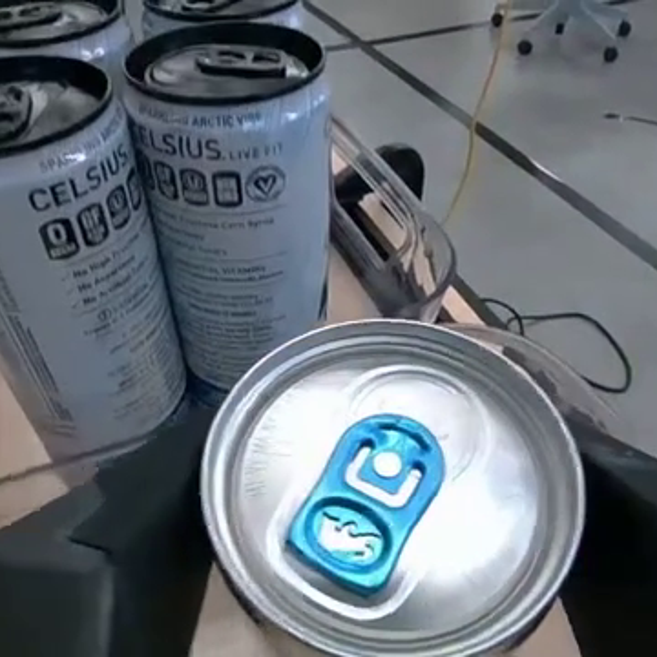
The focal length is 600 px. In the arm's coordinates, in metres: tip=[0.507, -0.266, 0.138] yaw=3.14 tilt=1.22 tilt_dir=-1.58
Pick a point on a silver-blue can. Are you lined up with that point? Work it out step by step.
Silver-blue can: pixel (389, 491)
Spot straight below the gripper: (369, 432)
Error right in the picture ≈ 0.000 m
Error up in the picture ≈ -0.023 m
Picture right, in the arm's axes = (cos(yaw), sin(yaw)) = (cos(3.14), sin(3.14)) = (-1.000, 0.002)
Picture up, in the arm's axes = (-sin(yaw), cos(yaw)) = (-0.002, -1.000)
Move = error right × picture right + error up × picture up = 0.000 × (-1.000, 0.002) + (-0.023) × (-0.002, -1.000) = (0.000, 0.023) m
Goal = tip + move = (0.507, -0.266) + (0.000, 0.023) = (0.507, -0.243) m
Length of the move = √(0.000² + 0.023²) = 0.023 m
Lined up (within 0.02 m)? 0.023 ≥ 0.02, so no
